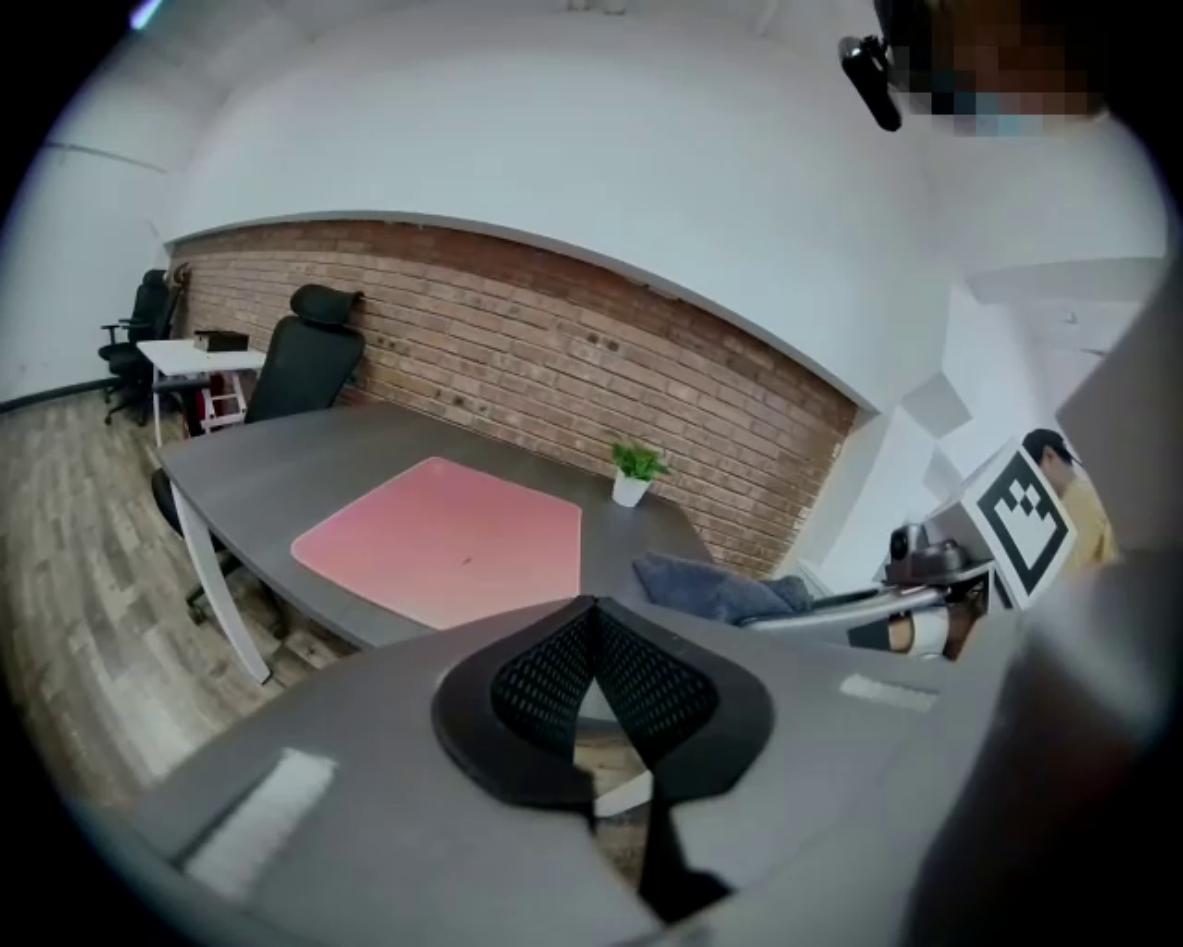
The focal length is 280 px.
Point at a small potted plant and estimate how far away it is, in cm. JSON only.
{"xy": [638, 465], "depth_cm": 81.1}
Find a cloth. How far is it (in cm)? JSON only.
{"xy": [705, 590], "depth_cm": 14.6}
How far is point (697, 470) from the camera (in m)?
1.011
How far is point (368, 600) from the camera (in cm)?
25.5
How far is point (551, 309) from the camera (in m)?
0.857
